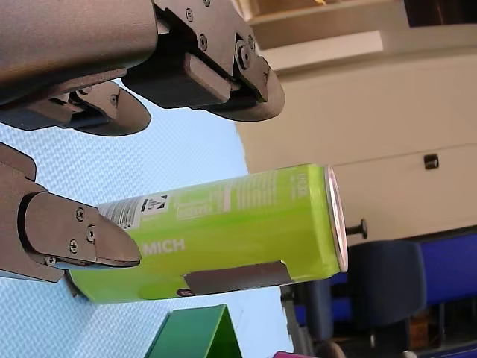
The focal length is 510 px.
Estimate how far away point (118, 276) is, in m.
0.247
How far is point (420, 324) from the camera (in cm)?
274.7
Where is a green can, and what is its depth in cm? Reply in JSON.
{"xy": [265, 229], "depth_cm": 22.2}
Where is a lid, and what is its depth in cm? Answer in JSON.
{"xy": [338, 227], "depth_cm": 22.5}
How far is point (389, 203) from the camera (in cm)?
238.4
